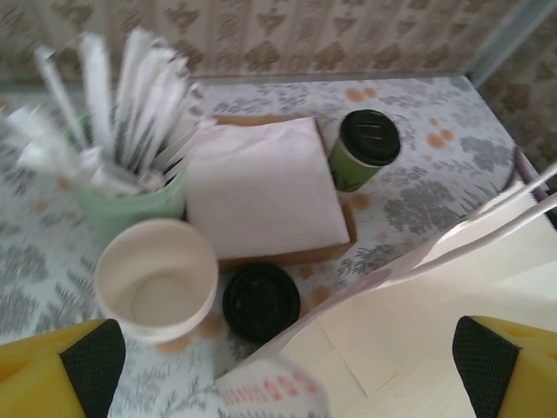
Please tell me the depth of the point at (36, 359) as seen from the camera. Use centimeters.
about 7.0 cm
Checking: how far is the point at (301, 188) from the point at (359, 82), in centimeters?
about 34.4 cm
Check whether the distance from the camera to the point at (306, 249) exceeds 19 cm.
yes
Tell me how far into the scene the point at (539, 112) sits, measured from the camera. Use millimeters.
about 738 mm
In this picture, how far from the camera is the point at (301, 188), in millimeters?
about 465 mm
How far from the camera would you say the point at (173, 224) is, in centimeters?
about 27.7 cm
